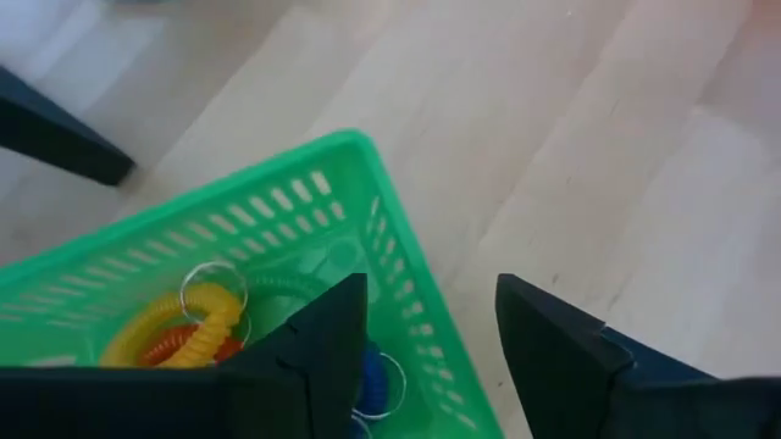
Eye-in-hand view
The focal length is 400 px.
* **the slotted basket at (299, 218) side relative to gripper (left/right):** Left.
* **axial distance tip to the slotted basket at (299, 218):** 4.9 centimetres.
